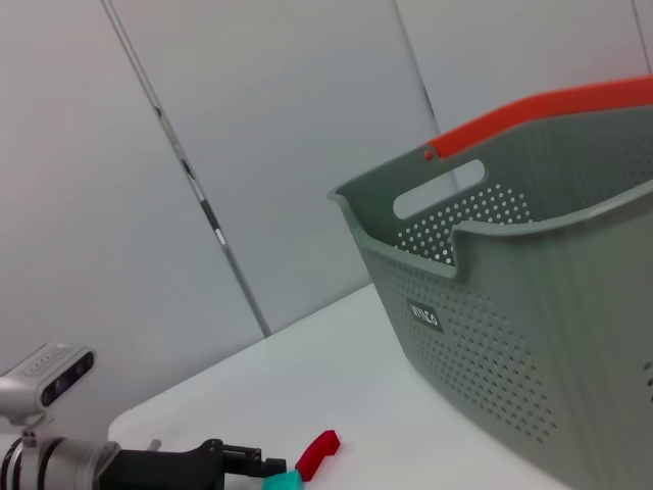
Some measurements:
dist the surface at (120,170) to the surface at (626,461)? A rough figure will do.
673 mm
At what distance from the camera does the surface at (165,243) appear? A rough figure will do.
845 mm
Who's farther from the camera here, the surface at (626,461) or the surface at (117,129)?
the surface at (117,129)
